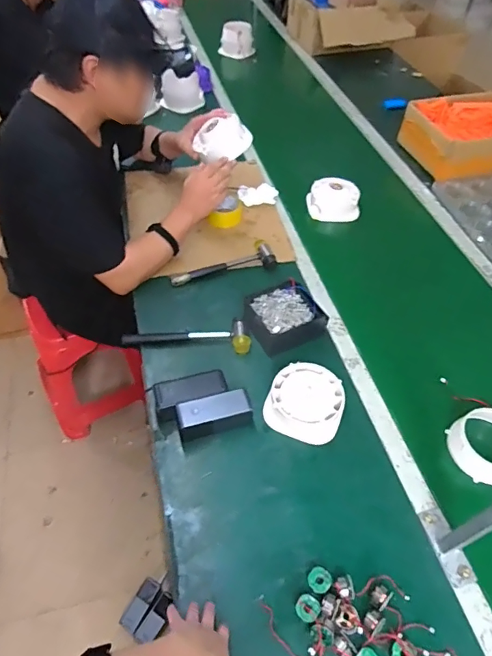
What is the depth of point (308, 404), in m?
0.805
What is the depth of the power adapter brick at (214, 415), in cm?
80.1
